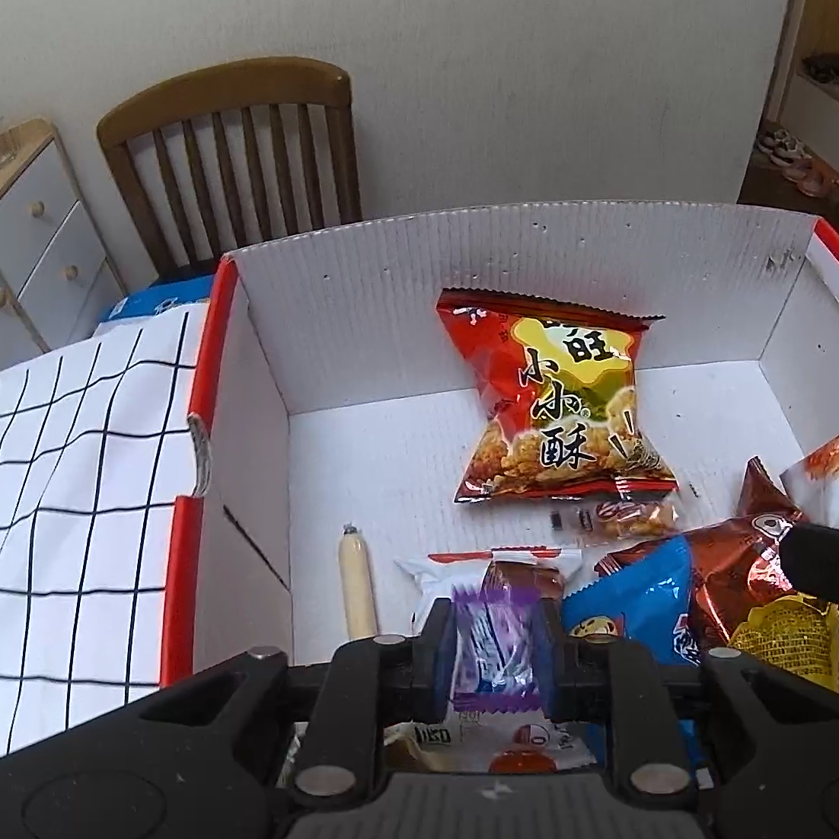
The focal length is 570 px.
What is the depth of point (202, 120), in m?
0.687
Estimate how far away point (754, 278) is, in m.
0.256
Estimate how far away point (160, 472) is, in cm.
26.8
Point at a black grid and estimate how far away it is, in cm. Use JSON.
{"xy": [29, 518], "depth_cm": 24.2}
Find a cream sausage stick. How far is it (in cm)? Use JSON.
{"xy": [358, 579], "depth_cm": 23.2}
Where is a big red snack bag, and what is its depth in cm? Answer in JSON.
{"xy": [562, 411], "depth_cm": 22.4}
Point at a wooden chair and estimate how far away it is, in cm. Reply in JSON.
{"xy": [234, 145], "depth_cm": 73.9}
